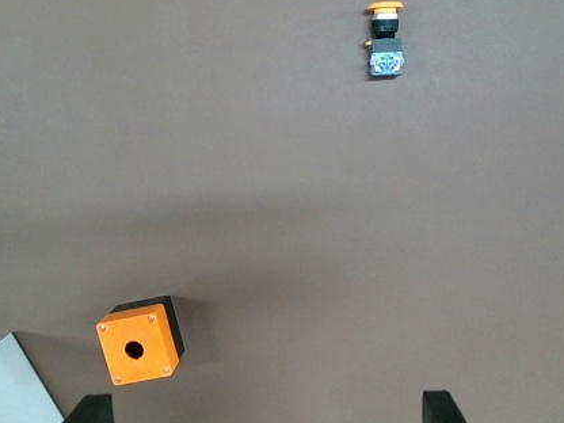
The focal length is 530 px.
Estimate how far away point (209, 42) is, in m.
0.596
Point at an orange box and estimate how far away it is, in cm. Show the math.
Pixel: (141, 340)
Edge pixels: (103, 351), (178, 331)
Span in pixels = √((178 - 103)² + (351 - 331)²) = 78 px
True span ≈ 8.6 cm
Distance = focal length · true span / span in pixels = 530 · 8.6 / 78 = 58.4 cm
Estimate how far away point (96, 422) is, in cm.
13.7
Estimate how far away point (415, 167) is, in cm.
61.5
